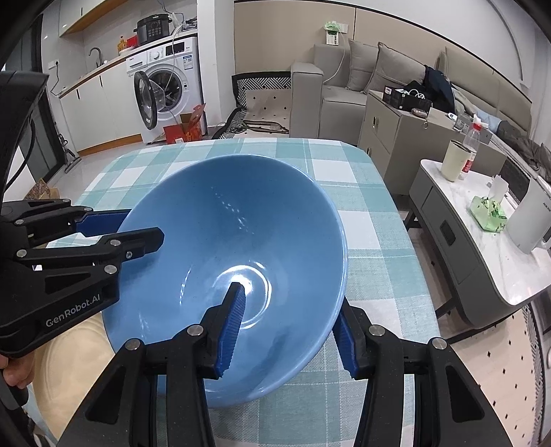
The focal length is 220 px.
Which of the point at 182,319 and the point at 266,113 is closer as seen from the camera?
the point at 182,319

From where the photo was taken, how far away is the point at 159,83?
48.12 inches

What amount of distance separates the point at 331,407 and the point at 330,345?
0.065 meters

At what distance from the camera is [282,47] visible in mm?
1462

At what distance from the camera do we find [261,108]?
1.919 m

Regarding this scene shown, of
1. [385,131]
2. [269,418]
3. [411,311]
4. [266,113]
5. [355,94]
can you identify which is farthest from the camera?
[266,113]

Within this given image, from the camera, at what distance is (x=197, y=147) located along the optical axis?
48.1cm

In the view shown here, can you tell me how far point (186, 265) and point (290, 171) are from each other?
119 millimetres

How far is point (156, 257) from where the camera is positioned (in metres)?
0.166

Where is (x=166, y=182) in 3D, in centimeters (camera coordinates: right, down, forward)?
(-9.0, -3.5, 16.3)

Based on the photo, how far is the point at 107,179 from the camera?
0.421 meters

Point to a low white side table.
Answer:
[488, 245]

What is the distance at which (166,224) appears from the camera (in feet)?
0.564

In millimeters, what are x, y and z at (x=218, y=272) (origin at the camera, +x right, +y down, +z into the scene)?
(-51, 43, 185)

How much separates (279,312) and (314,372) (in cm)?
8.5

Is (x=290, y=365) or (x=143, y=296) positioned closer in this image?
(x=290, y=365)

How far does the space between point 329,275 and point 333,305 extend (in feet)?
0.080

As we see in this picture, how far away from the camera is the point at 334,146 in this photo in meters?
0.471
